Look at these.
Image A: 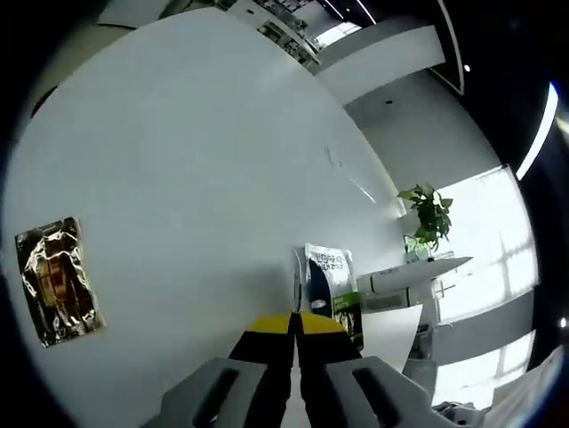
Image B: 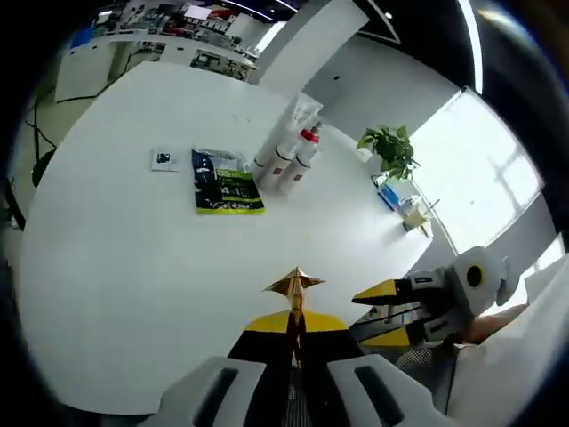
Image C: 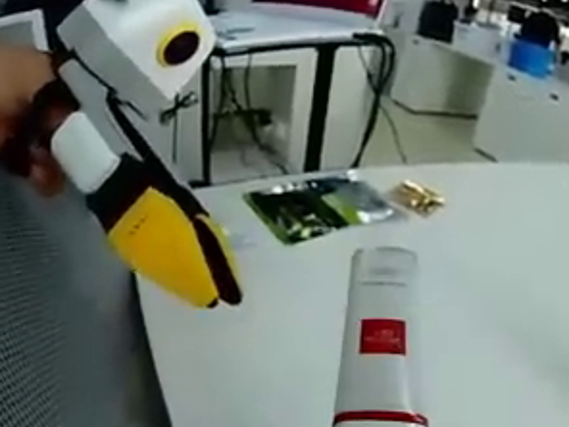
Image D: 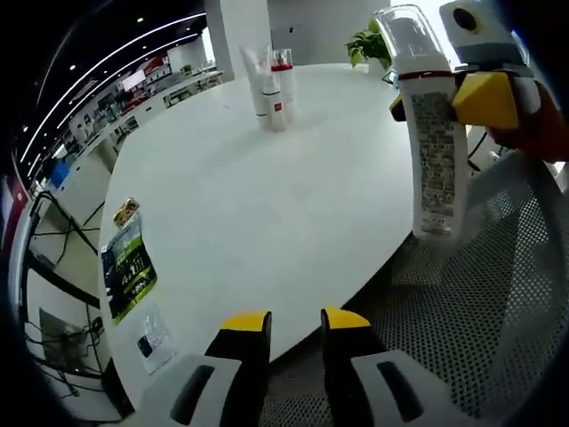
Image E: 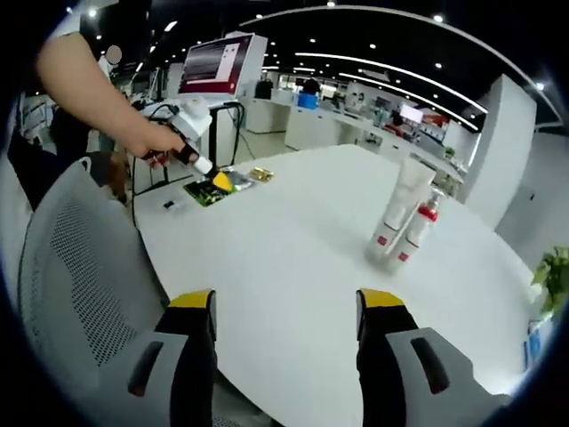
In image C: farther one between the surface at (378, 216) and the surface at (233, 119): surface at (233, 119)
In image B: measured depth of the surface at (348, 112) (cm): 241.4
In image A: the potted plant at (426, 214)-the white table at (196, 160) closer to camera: white table
